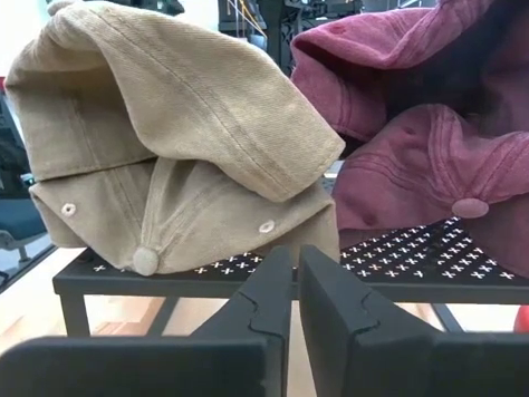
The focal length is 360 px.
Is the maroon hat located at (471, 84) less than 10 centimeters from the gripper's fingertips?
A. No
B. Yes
A.
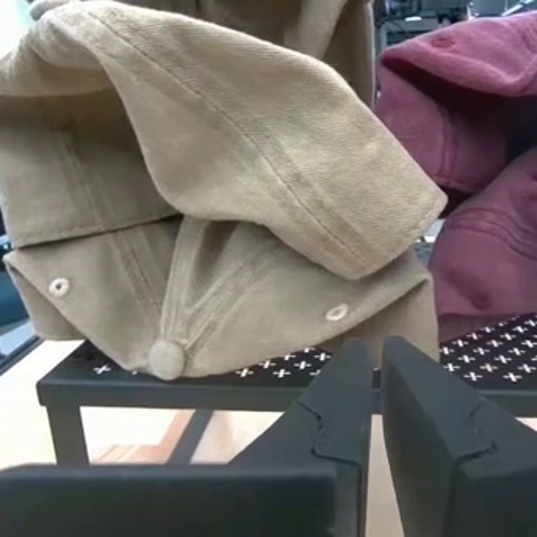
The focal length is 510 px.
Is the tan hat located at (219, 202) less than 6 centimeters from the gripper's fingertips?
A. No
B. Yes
A.
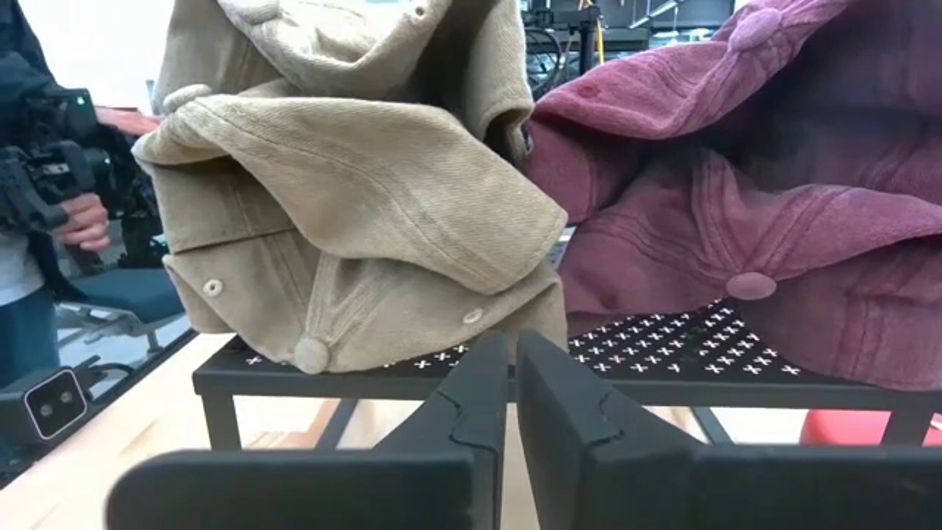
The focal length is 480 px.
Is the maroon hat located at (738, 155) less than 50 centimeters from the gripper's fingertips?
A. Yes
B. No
A.
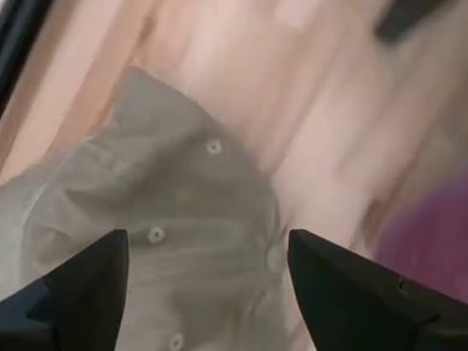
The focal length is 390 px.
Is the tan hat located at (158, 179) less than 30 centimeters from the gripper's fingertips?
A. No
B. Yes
B.
